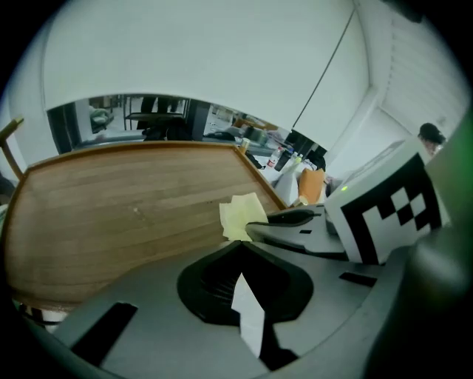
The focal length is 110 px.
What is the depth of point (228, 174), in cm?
24.9
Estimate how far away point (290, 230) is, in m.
0.100
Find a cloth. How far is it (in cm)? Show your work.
Position in the image: (240, 217)
Edge pixels: (220, 222), (266, 214)
Size in pixels = √((266 - 220)² + (222 - 214)²) = 47 px
Actual size ≈ 7.1 cm
Depth = focal length · actual size / size in pixels = 110 · 7.1 / 47 = 16.6 cm
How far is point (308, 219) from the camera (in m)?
0.106
